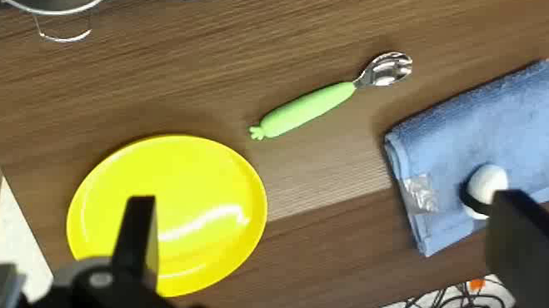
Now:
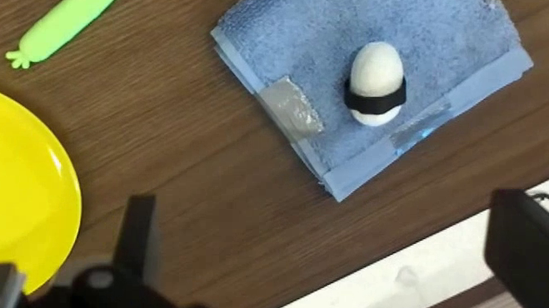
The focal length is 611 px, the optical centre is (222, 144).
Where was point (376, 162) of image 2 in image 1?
[457, 235]
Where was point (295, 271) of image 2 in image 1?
[370, 294]
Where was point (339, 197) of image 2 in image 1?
[428, 254]
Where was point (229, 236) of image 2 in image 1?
[337, 265]
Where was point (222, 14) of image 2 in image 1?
[397, 125]
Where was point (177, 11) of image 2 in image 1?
[367, 116]
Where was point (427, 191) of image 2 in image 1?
[475, 254]
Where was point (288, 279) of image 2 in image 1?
[364, 299]
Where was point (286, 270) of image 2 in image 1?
[365, 293]
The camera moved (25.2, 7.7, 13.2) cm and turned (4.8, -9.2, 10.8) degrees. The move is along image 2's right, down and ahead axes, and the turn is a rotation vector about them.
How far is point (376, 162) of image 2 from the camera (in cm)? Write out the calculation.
In image 1: (457, 235)
Lens distortion: small
With the camera's turn undone = (457, 235) rotated by (-4.8, 9.2, -10.8) degrees = (602, 237)
Parallax in x = 602 - 376 = 226 px
Pixels from centre = 602 - 222 = 380 px
Depth = (focal length × move right - pixels from centre × move ahead) / parallax = (611 × 25.2 - 380 × 13.2) / 226 = (15397.2 - 5016) / 226 = 10381.2 / 226 = 45.9 cm
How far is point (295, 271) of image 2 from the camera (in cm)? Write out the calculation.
In image 1: (370, 294)
Lens distortion: small
With the camera's turn undone = (370, 294) rotated by (-4.8, 9.2, -10.8) degrees = (517, 317)
Parallax in x = 517 - 295 = 222 px
Pixels from centre = 517 - 222 = 295 px
Depth = (focal length × move right - pixels from centre × move ahead) / parallax = (611 × 25.2 - 295 × 13.2) / 222 = (15397.2 - 3894) / 222 = 11503.2 / 222 = 51.8 cm
